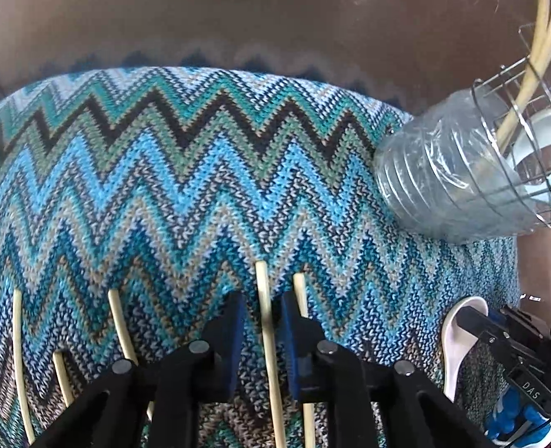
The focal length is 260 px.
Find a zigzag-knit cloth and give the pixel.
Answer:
[184,168]

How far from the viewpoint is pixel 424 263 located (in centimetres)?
16.3

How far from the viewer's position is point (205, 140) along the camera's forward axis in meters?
0.137

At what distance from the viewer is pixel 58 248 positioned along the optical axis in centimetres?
9.5

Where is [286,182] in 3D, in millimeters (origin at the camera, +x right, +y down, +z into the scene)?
(6, -23, 144)

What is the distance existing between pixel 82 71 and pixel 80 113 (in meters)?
0.048

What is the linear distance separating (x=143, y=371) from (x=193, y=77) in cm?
16.9

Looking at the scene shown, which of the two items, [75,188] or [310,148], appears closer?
[75,188]

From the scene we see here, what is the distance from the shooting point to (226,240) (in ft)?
0.411

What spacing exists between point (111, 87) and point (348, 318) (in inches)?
8.20

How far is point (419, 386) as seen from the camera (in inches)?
2.22

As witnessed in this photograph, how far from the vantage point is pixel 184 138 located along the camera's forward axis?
0.436 feet

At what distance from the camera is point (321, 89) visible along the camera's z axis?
0.174 m

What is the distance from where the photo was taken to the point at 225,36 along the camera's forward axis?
0.136 meters

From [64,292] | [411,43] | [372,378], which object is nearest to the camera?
[372,378]

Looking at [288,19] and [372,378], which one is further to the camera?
[288,19]

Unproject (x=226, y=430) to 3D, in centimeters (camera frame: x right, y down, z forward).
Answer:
(-2.4, 10.7, 9.8)

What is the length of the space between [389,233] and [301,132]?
0.291 ft
